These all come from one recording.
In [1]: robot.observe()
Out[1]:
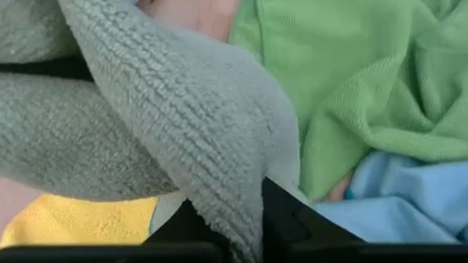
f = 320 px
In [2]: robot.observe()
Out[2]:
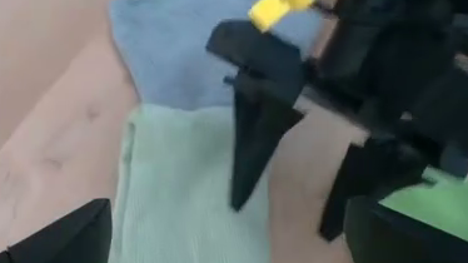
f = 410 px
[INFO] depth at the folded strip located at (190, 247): 26.7 centimeters.
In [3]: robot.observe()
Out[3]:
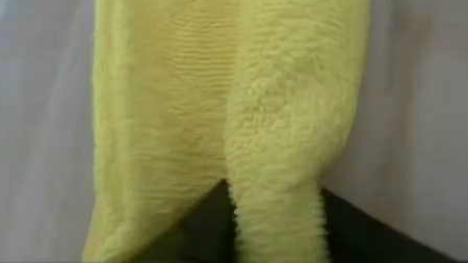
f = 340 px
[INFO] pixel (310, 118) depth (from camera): 8.7 centimeters.
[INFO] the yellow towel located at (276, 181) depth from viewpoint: 8.3 centimeters.
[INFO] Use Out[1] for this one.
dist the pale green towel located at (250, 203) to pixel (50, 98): 5.4 centimeters.
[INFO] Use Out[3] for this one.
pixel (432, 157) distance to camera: 9.6 centimeters.
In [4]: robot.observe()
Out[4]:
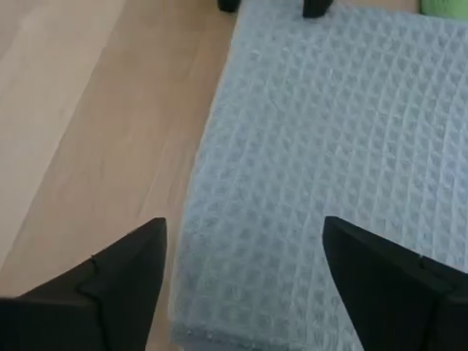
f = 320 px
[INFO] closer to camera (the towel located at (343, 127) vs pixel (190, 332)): Pixel (190, 332).
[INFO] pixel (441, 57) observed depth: 15.7 centimeters.
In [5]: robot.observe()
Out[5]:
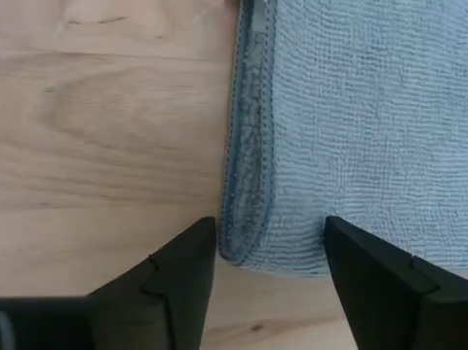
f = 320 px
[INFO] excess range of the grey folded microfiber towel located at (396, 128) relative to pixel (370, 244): 3.8 centimeters.
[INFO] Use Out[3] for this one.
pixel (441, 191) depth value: 9.3 centimeters.
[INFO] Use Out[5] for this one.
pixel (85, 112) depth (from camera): 9.5 centimeters.
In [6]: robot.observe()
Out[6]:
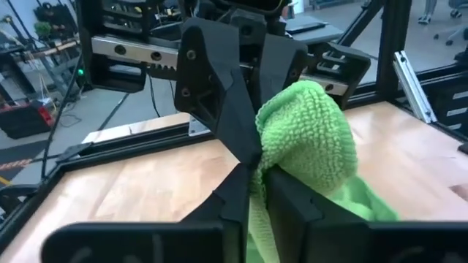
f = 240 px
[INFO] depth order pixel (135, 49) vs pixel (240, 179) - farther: Pixel (135, 49).
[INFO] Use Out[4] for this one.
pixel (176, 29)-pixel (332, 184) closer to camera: Pixel (332, 184).
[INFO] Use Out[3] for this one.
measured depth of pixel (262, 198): 8.3 centimeters.
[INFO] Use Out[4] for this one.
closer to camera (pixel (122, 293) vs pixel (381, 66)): Pixel (122, 293).
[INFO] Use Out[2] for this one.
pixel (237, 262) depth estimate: 27.1 centimeters.
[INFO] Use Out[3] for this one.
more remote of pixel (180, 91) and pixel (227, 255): Pixel (180, 91).
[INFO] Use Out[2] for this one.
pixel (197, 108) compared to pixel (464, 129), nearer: Pixel (464, 129).
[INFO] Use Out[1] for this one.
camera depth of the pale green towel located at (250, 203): 7.4 centimeters.
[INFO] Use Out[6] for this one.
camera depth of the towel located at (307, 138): 8.8 centimeters.
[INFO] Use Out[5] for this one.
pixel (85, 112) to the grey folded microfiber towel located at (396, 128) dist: 10.9 centimeters.
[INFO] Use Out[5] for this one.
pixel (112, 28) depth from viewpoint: 9.4 centimeters.
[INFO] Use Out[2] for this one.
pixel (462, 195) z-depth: 35.1 centimeters.
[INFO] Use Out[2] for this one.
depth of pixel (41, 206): 27.9 centimeters.
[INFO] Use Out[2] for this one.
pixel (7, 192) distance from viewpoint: 27.7 centimeters.
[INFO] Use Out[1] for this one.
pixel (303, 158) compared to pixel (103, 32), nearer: Pixel (103, 32).
